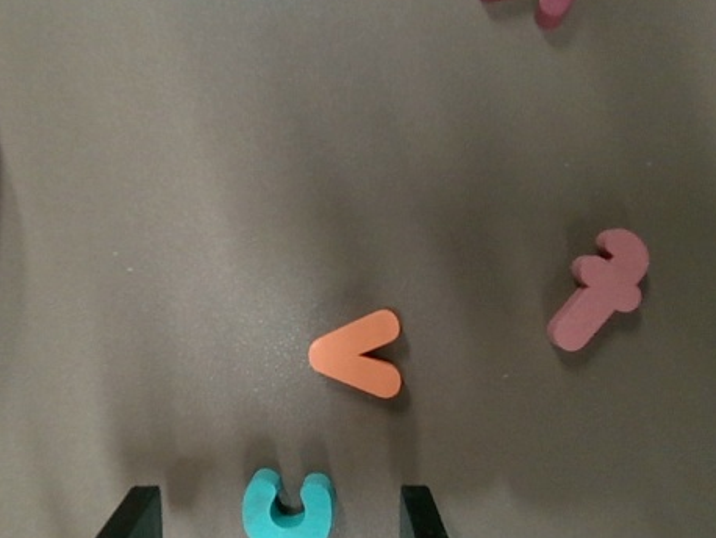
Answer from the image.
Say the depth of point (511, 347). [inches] 6.4 in from the camera.
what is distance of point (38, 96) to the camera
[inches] I'd estimate 6.8 in.
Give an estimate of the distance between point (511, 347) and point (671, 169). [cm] 6.2 cm
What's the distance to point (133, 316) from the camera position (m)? 0.168 m or so.
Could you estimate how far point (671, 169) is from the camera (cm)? Roughly 16.3 cm.
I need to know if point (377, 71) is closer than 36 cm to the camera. Yes
